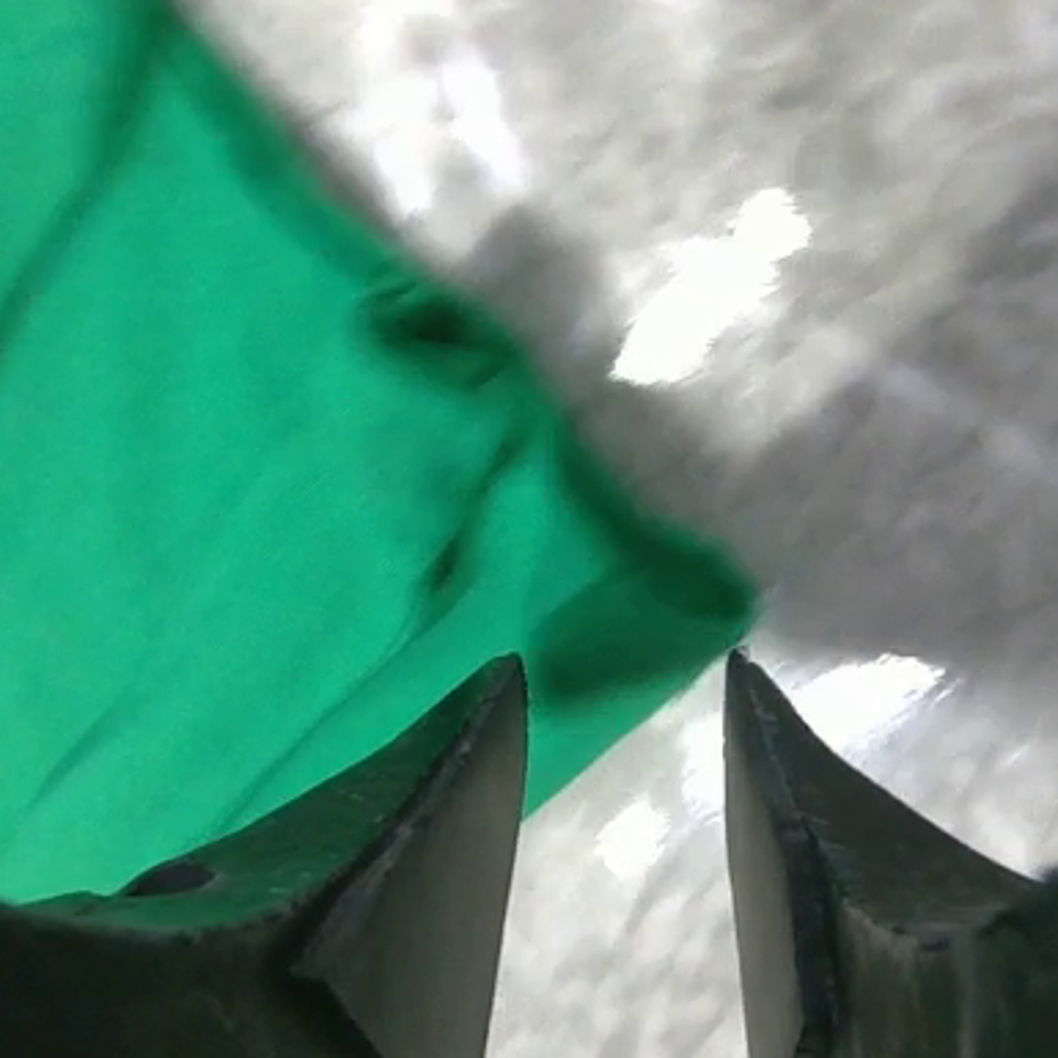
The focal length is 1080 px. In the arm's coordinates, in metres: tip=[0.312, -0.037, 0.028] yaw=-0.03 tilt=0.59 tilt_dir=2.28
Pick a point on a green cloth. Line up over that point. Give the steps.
Green cloth: pixel (158, 490)
Where the gripper would land: (661, 641)
Gap right in the picture ≈ -0.092 m
Gap up in the picture ≈ 0.010 m
Picture right, in the arm's axes = (cos(yaw), sin(yaw)) = (cos(-0.03), sin(-0.03)) = (1.000, -0.030)
Picture up, in the arm's axes = (-sin(yaw), cos(yaw)) = (0.030, 1.000)
Move = gap right × picture right + gap up × picture up = -0.092 × (1.000, -0.030) + 0.010 × (0.030, 1.000) = (-0.092, 0.013) m
New position = tip + move = (0.312, -0.037) + (-0.092, 0.013) = (0.220, -0.024) m
Distance to move = √((-0.092)² + 0.013²) = 0.093 m
Lined up before the move (within 0.02 m)? 0.093 ≥ 0.02, so no
